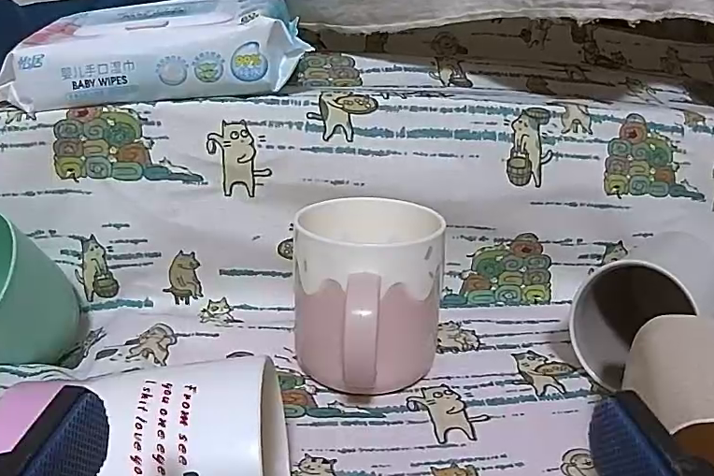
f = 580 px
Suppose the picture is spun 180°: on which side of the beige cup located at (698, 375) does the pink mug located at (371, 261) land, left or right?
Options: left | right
right

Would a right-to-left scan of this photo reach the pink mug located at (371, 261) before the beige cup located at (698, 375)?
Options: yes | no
no

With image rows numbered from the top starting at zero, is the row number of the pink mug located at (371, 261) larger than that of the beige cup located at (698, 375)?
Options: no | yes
no

